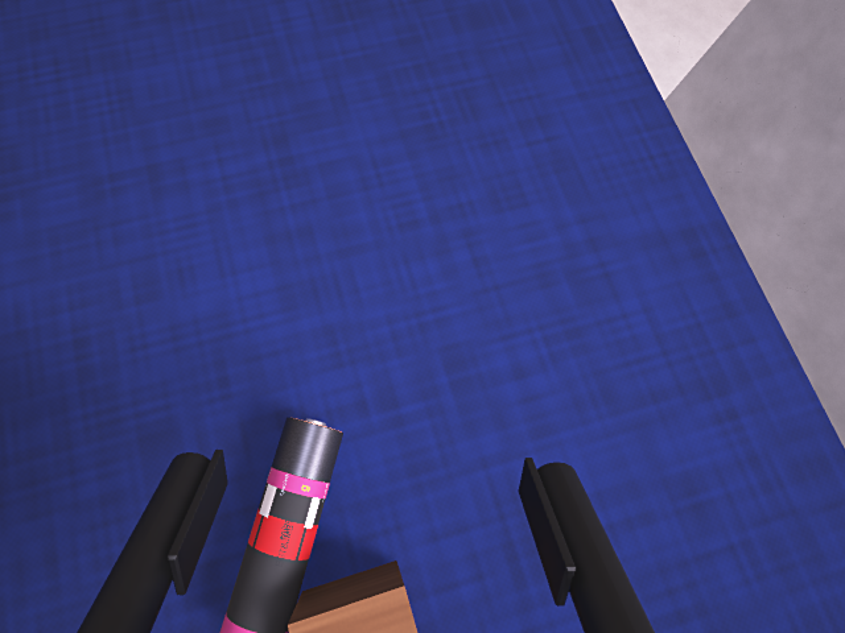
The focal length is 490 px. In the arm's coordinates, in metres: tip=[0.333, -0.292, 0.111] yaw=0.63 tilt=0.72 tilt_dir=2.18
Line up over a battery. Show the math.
Battery: at (284, 529)
Going straight down, the gripper lands at: (368, 462)
Offset right in the image ≈ -0.027 m
Offset up in the image ≈ -0.021 m
Image right, in the arm's axes = (cos(yaw), sin(yaw)) = (cos(0.63), sin(0.63)) = (0.808, 0.589)
Image up, in the arm's axes = (-sin(yaw), cos(yaw)) = (-0.589, 0.808)
Move = offset right * image right + offset up * image up = -0.027 * (0.808, 0.589) + (-0.021) * (-0.589, 0.808) = (-0.009, -0.033) m
Goal = tip + move = (0.333, -0.292) + (-0.009, -0.033) = (0.324, -0.325) m
Distance to move = sqrt((-0.009)^2 + (-0.033)^2) = 0.034 m
Lined up before moving (within 0.02 m)? 0.034 >= 0.02, so no
